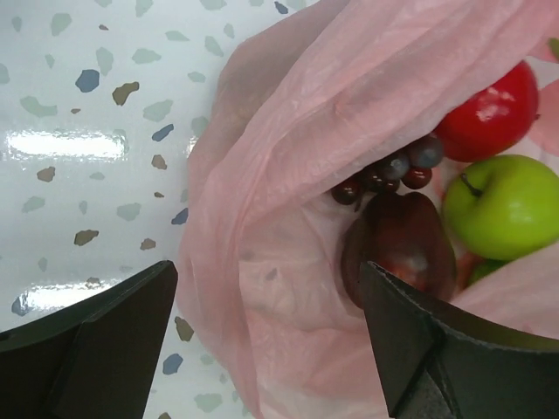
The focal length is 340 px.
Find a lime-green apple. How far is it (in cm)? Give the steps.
Position in the image: (501, 202)
Edges: (500, 155), (500, 259)
Apparent span = 259 − 155 = 104 px
Physical span ≈ 7.6 cm
Depth = focal length × physical span / apparent span = 340 × 7.6 / 104 = 24.8 cm
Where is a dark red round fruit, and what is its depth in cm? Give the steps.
Position in the image: (417, 178)
Edges: (402, 178), (431, 178)
Apparent span = 431 − 402 = 29 px
Physical span ≈ 1.9 cm
Depth = focal length × physical span / apparent span = 340 × 1.9 / 29 = 22.3 cm
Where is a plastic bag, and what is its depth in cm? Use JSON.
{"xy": [350, 78], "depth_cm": 15.5}
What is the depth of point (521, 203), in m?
0.227
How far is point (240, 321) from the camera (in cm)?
17.2
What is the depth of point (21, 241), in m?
0.207
